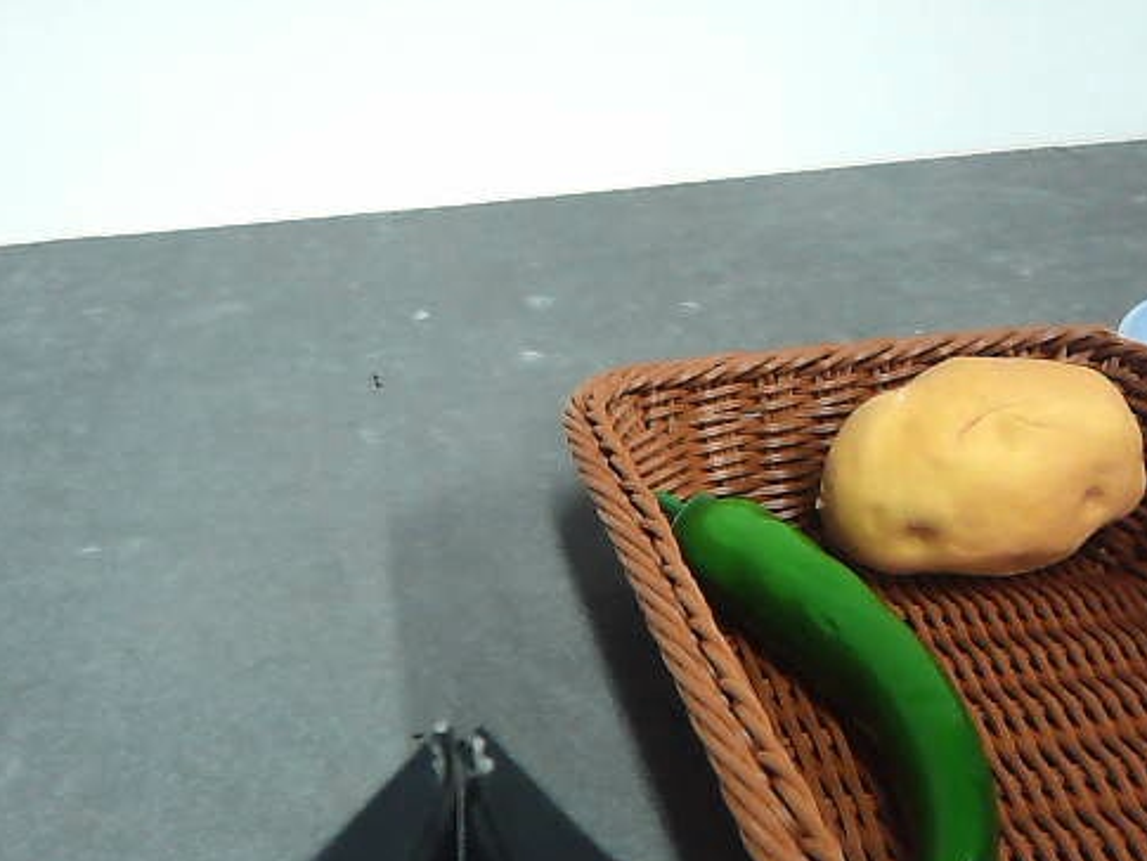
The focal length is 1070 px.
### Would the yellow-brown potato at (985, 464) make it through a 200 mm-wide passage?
Yes

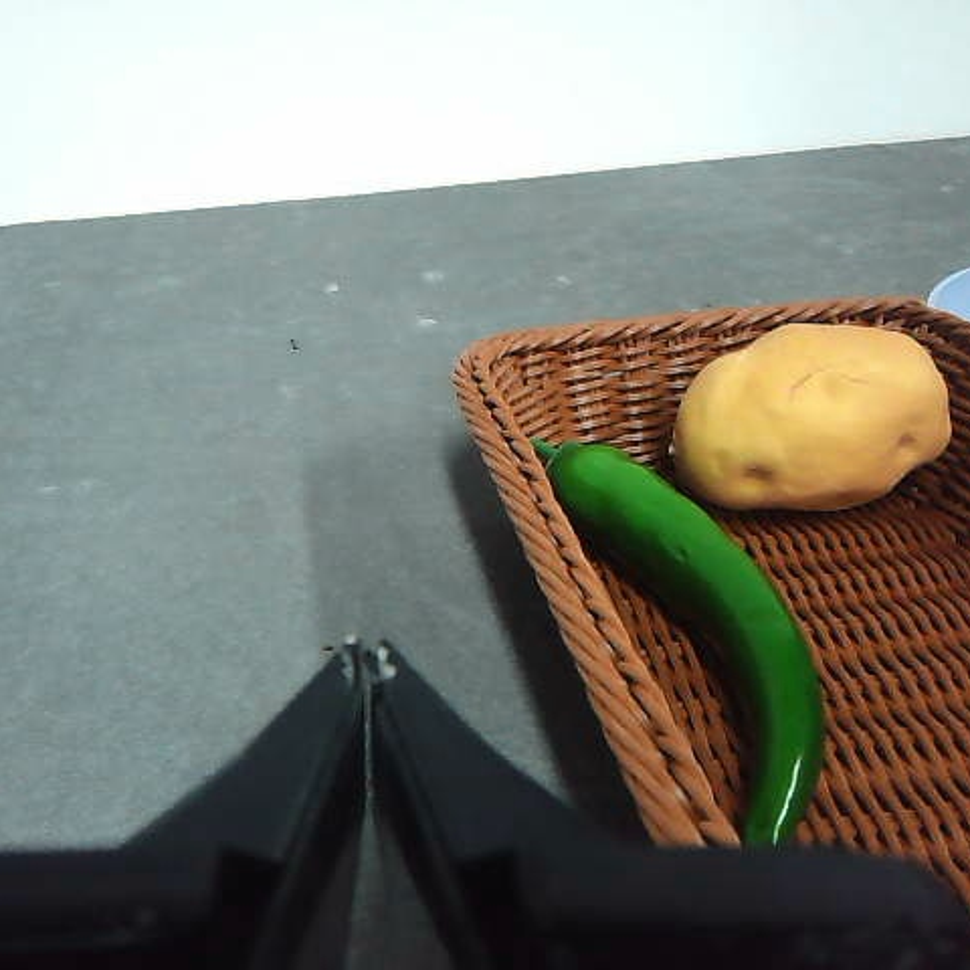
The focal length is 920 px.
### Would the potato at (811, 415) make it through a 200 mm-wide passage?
Yes

